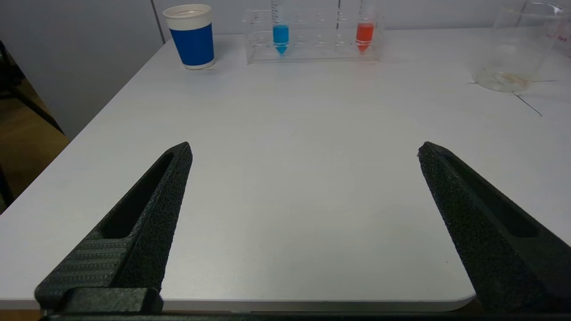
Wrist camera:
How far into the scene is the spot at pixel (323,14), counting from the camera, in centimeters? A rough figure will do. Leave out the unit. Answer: 64
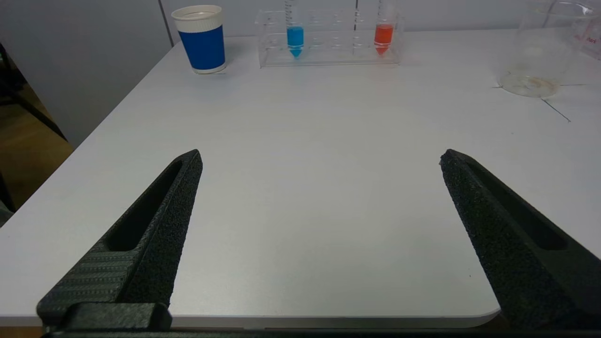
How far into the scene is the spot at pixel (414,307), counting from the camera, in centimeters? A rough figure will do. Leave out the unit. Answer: 21
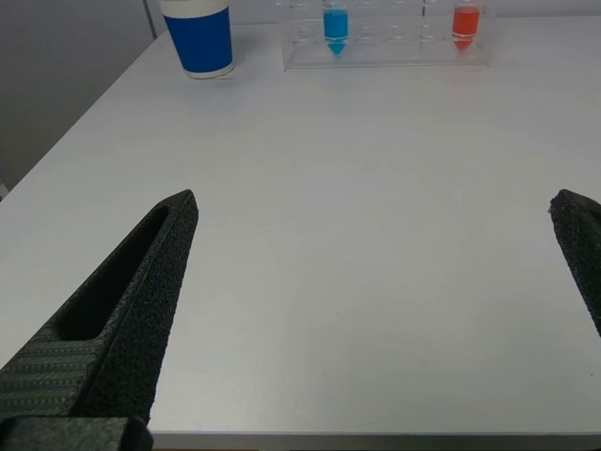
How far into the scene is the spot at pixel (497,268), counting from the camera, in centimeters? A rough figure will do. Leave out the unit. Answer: 27
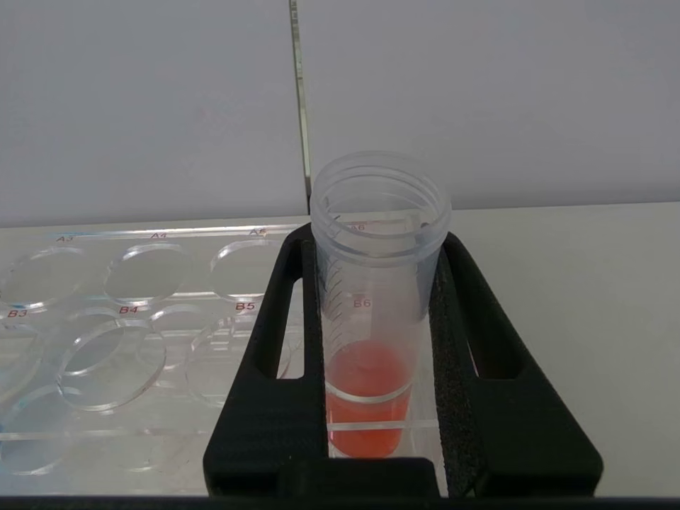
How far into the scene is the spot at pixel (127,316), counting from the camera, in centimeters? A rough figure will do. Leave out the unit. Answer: 24
